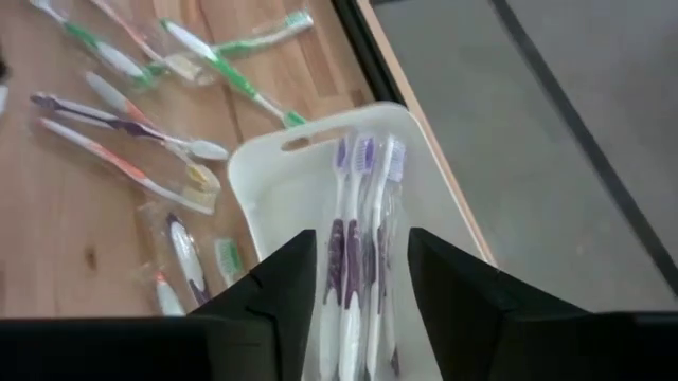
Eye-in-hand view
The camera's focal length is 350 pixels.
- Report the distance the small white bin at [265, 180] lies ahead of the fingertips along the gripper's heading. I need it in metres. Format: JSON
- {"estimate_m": 0.165}
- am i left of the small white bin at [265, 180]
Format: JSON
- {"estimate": false}
